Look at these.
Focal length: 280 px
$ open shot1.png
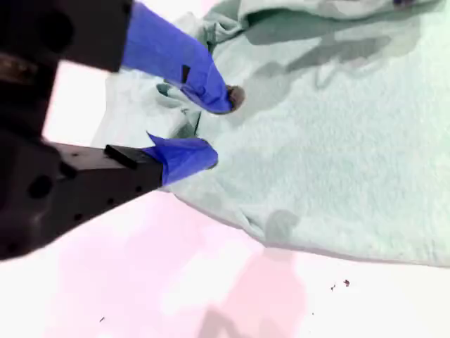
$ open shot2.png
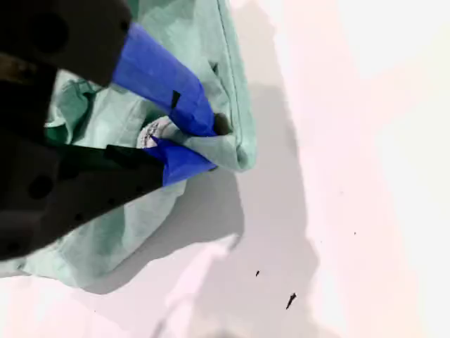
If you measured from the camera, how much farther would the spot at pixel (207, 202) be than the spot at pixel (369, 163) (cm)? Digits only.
3.8

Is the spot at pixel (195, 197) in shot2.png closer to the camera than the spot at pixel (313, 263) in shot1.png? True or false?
False.

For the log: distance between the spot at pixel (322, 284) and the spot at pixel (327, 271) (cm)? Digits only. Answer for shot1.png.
0.6

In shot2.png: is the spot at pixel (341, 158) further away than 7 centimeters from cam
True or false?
True.

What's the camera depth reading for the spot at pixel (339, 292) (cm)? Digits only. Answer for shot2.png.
11.2

